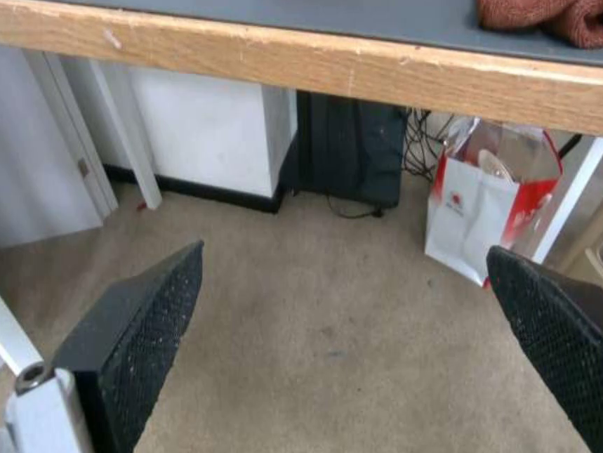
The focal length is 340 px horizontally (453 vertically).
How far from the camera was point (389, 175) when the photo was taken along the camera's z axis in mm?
1223

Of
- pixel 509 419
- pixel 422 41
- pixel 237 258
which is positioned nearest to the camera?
pixel 422 41

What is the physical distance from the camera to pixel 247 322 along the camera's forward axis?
101.7 cm

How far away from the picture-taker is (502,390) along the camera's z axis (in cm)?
85.7

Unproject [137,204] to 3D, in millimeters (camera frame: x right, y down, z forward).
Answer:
(-618, -63, 1309)

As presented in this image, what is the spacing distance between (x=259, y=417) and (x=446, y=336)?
1.772ft

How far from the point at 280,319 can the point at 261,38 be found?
2.830 feet

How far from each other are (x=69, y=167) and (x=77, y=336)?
1254 millimetres

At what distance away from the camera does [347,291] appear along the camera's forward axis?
104.9 centimetres

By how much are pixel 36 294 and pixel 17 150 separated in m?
0.343

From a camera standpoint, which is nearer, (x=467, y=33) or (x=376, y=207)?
(x=467, y=33)

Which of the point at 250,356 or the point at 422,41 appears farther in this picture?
the point at 250,356

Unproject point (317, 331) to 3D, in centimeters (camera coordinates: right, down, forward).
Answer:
(4.5, 22.7, 98.5)

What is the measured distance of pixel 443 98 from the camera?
190 mm

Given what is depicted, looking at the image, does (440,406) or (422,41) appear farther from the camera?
(440,406)

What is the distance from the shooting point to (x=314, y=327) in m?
0.991

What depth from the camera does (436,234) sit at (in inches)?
41.57

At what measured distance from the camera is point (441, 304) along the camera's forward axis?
3.287 feet

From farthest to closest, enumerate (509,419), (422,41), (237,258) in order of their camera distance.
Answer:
1. (237,258)
2. (509,419)
3. (422,41)

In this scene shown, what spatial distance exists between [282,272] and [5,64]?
0.849 m

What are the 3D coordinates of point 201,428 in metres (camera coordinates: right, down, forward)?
(-0.256, 0.386, 0.866)

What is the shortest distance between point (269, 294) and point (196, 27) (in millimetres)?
887

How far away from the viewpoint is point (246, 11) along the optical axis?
0.737 ft
